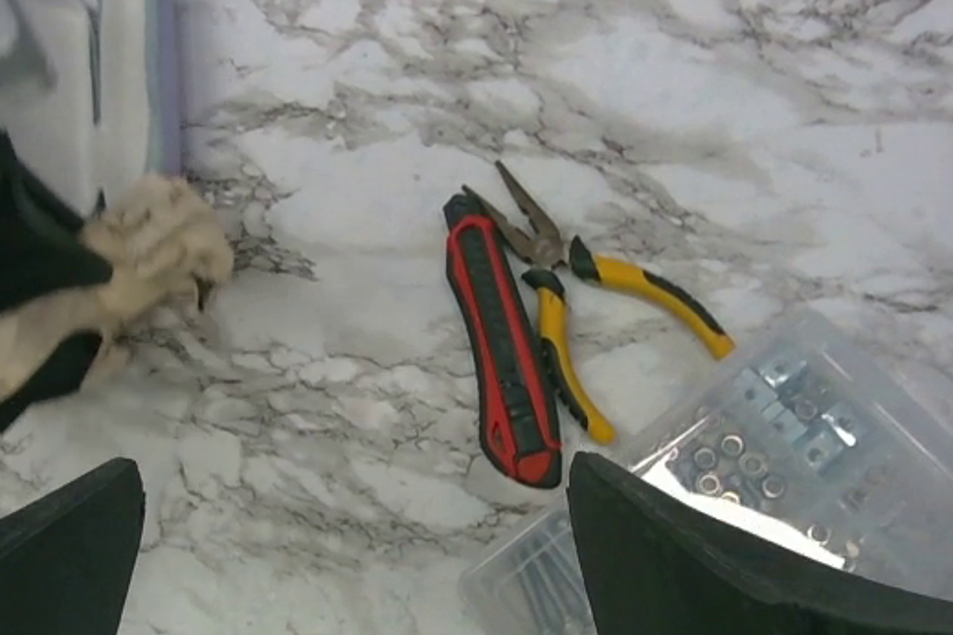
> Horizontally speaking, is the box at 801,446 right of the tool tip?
Yes.
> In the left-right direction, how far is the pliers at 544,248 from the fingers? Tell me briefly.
Taken left-right from the claw, the pliers at 544,248 is located 9.1 centimeters right.
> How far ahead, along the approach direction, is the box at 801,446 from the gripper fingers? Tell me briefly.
The axial distance from the jaws to the box at 801,446 is 10.5 centimeters.
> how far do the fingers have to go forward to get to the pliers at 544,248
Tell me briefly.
The along-axis distance from the fingertips to the pliers at 544,248 works out to 21.0 centimeters.
